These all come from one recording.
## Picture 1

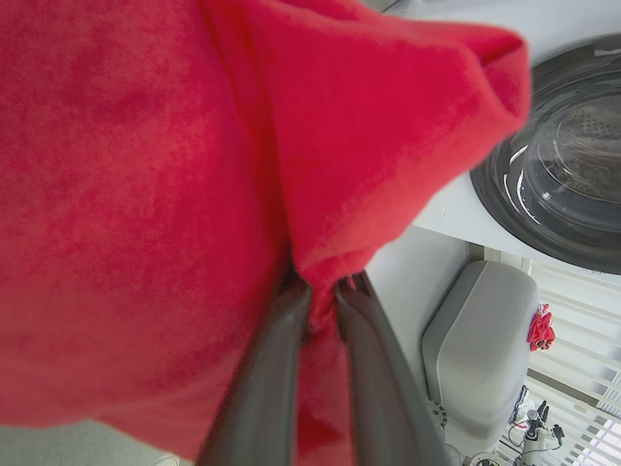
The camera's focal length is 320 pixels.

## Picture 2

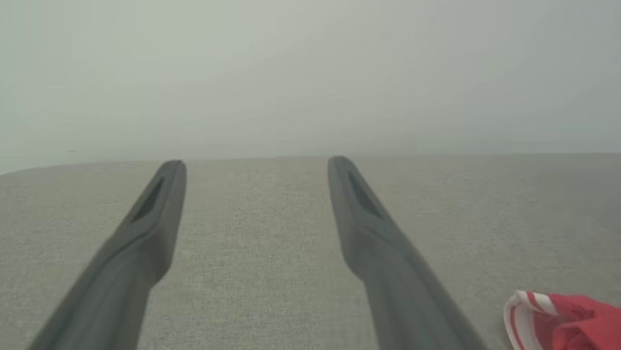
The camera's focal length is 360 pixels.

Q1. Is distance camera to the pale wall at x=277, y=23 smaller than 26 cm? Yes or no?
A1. No.

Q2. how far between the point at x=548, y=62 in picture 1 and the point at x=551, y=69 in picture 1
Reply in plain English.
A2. In the real scene, the point at x=548, y=62 in picture 1 and the point at x=551, y=69 in picture 1 are separated by 1.2 cm, point to point.

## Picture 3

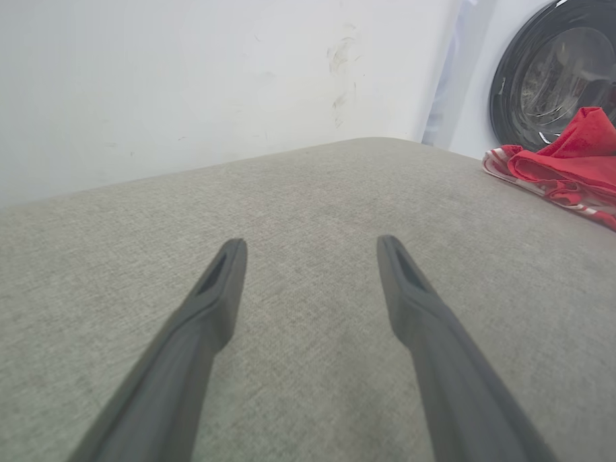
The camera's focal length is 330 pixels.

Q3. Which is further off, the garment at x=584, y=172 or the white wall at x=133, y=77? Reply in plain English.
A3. Checking the garment at x=584, y=172 against the white wall at x=133, y=77, the farther from the camera turns out to be the white wall.

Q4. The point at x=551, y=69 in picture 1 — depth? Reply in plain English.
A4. Measured from the camera, the point at x=551, y=69 in picture 1 is 46.8 cm away.

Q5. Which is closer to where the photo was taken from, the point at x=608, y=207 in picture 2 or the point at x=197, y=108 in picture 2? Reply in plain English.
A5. Between the point at x=608, y=207 in picture 2 and the point at x=197, y=108 in picture 2, the lens is nearest to the point at x=608, y=207 in picture 2.

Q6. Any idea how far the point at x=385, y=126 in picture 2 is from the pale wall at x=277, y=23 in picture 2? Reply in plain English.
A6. The distance from the point at x=385, y=126 in picture 2 to the pale wall at x=277, y=23 in picture 2 is 27.6 cm.

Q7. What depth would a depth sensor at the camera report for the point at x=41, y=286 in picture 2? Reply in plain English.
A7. The camera is separated from the point at x=41, y=286 in picture 2 by 26.9 cm.

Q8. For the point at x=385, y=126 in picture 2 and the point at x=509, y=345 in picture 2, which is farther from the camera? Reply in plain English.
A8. Of the point at x=385, y=126 in picture 2 and the point at x=509, y=345 in picture 2, the more distant from the viewpoint is the point at x=385, y=126 in picture 2.

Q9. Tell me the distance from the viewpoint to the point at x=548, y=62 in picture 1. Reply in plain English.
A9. Judging by eye, the point at x=548, y=62 in picture 1 is 46.5 cm from the camera.

